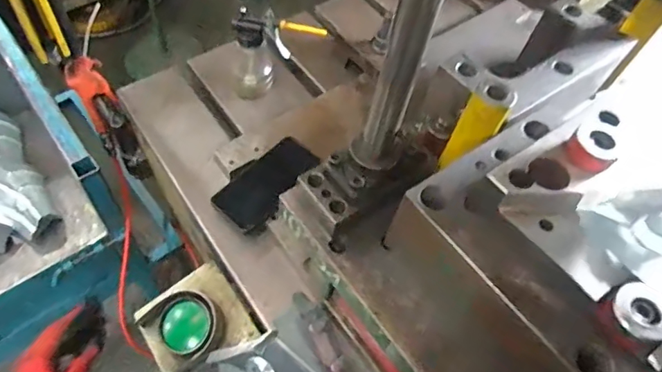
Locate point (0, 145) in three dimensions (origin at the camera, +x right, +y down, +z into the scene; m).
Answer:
(-0.829, -0.103, 1.123)

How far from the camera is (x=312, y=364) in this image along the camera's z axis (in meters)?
0.57

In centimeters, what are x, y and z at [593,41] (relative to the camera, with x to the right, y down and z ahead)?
(31.5, -17.6, 62.4)

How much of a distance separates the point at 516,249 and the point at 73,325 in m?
0.45

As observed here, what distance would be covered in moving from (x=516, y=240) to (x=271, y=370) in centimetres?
31.4

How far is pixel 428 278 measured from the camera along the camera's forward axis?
504 millimetres

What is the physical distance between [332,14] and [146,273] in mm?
705

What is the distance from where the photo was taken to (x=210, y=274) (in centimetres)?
65.8

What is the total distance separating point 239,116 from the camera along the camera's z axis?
32.33 inches

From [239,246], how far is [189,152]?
184mm

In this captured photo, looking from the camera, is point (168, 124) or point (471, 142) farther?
point (168, 124)

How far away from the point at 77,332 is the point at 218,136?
0.36m

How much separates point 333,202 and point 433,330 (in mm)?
163

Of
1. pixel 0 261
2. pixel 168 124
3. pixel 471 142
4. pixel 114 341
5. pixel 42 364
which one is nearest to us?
pixel 42 364

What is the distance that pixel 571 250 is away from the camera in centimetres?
42.7

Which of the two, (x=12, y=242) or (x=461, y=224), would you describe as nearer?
(x=461, y=224)

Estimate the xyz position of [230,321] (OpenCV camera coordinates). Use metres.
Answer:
(-0.134, 0.180, 0.628)

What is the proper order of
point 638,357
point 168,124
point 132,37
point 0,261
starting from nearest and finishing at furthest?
point 638,357 → point 168,124 → point 0,261 → point 132,37

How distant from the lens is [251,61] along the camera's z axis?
796 mm

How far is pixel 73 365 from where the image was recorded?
0.45m

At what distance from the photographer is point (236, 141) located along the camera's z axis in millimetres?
726

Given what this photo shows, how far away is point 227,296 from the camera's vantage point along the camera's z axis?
650 millimetres

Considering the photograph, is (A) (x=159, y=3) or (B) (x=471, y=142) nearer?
(B) (x=471, y=142)
